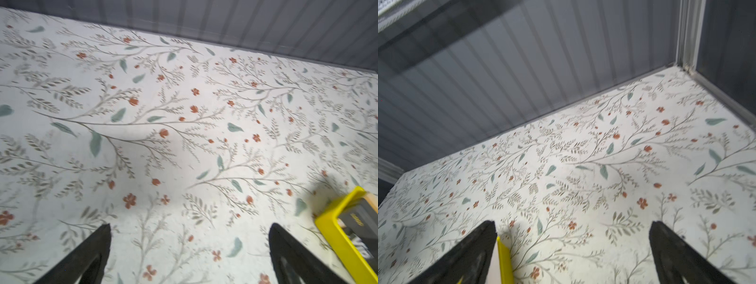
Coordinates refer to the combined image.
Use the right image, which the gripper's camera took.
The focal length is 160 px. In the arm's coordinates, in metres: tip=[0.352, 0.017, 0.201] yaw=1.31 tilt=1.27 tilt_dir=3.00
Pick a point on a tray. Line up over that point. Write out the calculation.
Tray: at (503, 258)
Where the gripper would land: (621, 273)
Offset right in the image ≈ -0.188 m
Offset up in the image ≈ 0.024 m
Image right, in the arm's axes = (cos(yaw), sin(yaw)) = (cos(1.31), sin(1.31)) = (0.258, 0.966)
Image up, in the arm's axes = (-sin(yaw), cos(yaw)) = (-0.966, 0.258)
Move = offset right × image right + offset up × image up = -0.188 × (0.258, 0.966) + 0.024 × (-0.966, 0.258) = (-0.072, -0.175) m
Goal = tip + move = (0.352, 0.017) + (-0.072, -0.175) = (0.280, -0.158) m
Length of the move = √((-0.072)² + (-0.175)²) = 0.189 m
Lined up already (within 0.02 m)? 0.189 ≥ 0.02, so no
